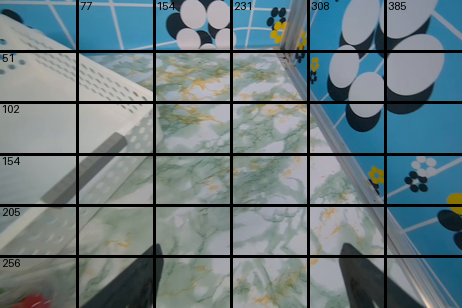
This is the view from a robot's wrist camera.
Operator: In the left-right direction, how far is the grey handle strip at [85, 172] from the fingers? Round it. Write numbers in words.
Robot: Left: sixteen centimetres.
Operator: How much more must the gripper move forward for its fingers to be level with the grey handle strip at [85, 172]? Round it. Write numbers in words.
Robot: Nine centimetres.
